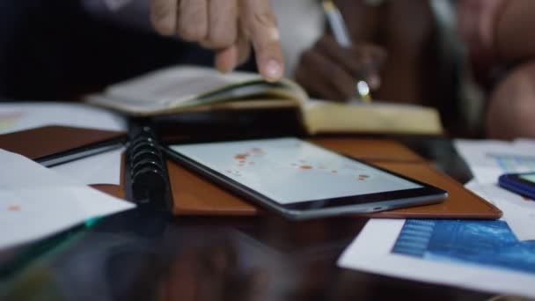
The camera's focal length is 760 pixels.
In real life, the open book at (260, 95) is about 30 cm long.
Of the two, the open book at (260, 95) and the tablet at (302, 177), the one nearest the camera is the tablet.
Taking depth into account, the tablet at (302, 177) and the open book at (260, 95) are 18 cm apart.
